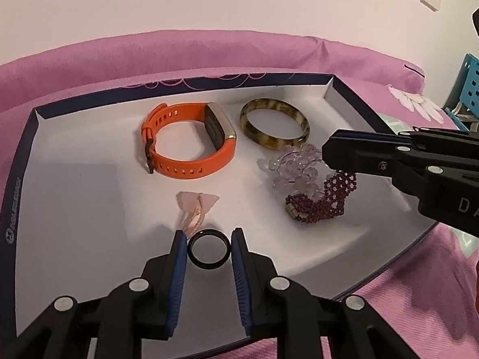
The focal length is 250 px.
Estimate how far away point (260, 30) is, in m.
0.275
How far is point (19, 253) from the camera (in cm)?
10.4
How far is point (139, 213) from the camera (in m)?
0.145
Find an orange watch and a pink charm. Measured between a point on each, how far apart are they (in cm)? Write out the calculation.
Orange watch: pixel (219, 128), depth ≈ 16.9 cm
Pink charm: pixel (192, 203), depth ≈ 15.0 cm
Offset across the image ≈ 5.2 cm
Depth offset = 16.9 - 15.0 = 1.9 cm
Total distance = sqrt(offset across the image^2 + depth offset^2) = sqrt(5.2^2 + 1.9^2) = 5.5 cm
